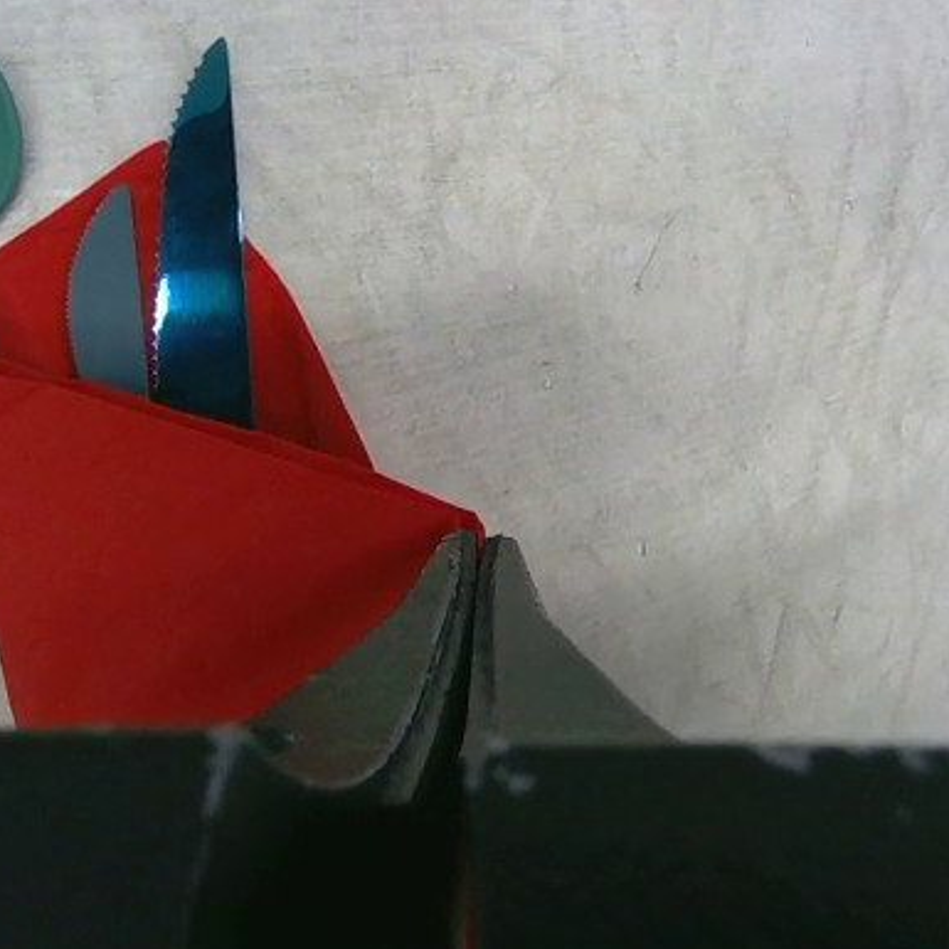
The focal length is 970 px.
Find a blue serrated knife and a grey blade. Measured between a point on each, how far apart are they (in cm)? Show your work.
Blue serrated knife: pixel (198, 297), depth: about 19.8 cm
Grey blade: pixel (107, 282), depth: about 19.2 cm
Difference across the image: about 1.7 cm
Depth difference = 19.8 - 19.2 = 0.6 cm
Total distance = sqrt(difference across the image^2 + depth difference^2) = sqrt(1.7^2 + 0.6^2) = 1.8 cm
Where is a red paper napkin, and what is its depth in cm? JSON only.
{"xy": [176, 565], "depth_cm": 18.2}
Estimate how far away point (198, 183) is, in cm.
19.8
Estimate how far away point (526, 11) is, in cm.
23.2
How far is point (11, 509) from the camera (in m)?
0.18
